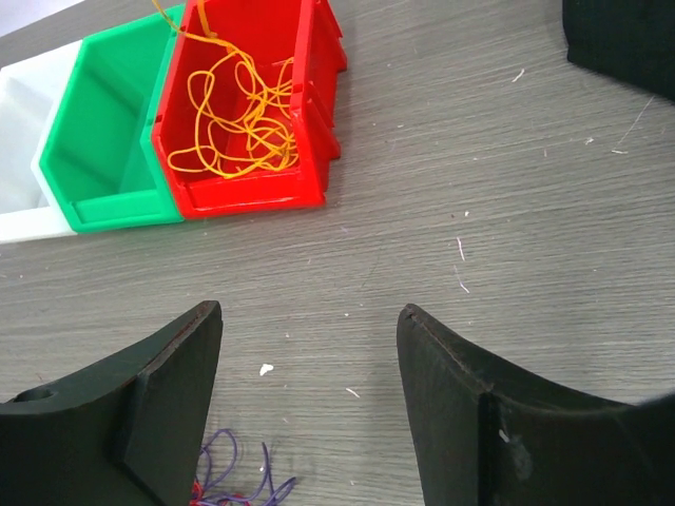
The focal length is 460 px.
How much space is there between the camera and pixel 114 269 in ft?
1.316

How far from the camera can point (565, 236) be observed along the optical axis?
0.909 feet

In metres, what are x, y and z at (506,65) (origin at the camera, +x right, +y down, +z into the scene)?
(0.122, -0.135, 0.336)

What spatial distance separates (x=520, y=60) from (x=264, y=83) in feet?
0.690

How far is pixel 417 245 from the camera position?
1.012 ft

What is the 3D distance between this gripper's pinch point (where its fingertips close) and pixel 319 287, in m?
0.173

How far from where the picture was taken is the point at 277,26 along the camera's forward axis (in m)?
0.384

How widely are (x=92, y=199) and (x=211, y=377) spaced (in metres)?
0.308

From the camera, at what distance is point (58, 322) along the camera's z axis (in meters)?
0.401

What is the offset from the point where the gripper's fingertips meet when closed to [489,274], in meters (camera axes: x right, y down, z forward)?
(0.104, -0.007, 0.135)

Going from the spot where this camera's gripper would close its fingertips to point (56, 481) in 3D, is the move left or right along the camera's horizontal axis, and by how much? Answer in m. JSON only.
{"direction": "left", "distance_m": 0.025}

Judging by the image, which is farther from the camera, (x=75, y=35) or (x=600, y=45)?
(x=75, y=35)

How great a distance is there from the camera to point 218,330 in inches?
5.83

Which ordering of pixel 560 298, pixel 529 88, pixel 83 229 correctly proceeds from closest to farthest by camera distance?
pixel 560 298 → pixel 529 88 → pixel 83 229

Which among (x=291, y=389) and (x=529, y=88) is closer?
(x=291, y=389)

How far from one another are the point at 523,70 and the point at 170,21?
0.907 ft

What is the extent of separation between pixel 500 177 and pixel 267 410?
21.8 cm

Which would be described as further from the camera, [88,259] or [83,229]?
[88,259]

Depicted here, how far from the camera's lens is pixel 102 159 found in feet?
1.372

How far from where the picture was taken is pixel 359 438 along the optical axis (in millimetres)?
274

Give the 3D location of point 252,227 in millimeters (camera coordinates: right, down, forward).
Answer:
(-68, -21, 363)

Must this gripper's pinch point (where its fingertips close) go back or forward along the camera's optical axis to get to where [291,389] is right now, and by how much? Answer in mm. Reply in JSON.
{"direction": "forward", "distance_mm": 152}

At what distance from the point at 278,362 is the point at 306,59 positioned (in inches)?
8.01

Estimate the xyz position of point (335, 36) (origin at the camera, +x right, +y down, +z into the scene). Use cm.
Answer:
(-0.2, -16.7, 35.3)

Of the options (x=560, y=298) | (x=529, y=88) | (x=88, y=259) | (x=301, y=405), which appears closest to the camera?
(x=560, y=298)

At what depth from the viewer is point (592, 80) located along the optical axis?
0.309 meters

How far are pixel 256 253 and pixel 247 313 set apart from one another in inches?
1.89
